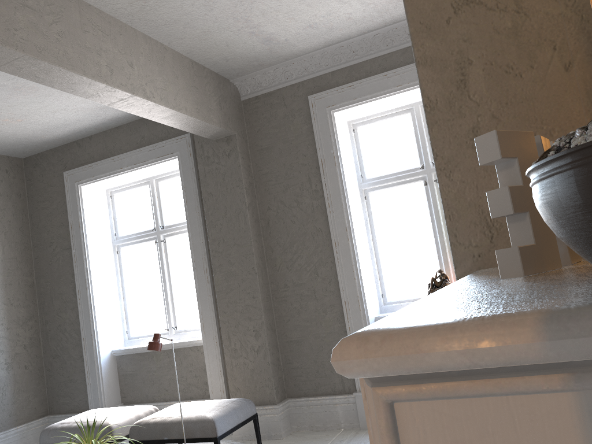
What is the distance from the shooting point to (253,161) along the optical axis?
4.92 meters

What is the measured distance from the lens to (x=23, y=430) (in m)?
5.47

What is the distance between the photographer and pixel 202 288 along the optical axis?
5.05 meters

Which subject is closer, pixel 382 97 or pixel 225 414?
pixel 225 414

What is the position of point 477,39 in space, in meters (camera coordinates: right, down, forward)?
(0.27, -0.31, 0.87)

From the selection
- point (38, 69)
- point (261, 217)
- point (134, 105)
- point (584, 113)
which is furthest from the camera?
point (261, 217)

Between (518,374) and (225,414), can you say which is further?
(225,414)

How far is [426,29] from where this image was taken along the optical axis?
0.91 meters

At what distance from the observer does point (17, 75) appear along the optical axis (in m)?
3.00

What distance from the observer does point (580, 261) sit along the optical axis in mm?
572

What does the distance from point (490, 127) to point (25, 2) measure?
2964 millimetres

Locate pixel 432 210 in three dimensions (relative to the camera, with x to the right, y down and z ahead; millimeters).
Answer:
(1037, -102, 4634)

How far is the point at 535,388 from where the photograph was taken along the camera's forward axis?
223 mm

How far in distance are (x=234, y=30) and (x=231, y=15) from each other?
0.76ft

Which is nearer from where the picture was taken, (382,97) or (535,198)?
(535,198)

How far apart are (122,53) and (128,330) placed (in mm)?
3513

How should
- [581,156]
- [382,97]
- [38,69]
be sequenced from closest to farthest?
[581,156]
[38,69]
[382,97]

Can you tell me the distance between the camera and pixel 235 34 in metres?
4.01

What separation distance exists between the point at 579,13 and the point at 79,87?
126 inches

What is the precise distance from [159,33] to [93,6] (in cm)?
55

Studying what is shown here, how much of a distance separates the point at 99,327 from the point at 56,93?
253 centimetres

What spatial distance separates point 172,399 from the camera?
214 inches

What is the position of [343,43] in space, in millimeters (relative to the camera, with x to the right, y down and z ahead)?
(222, -1549, 4448)
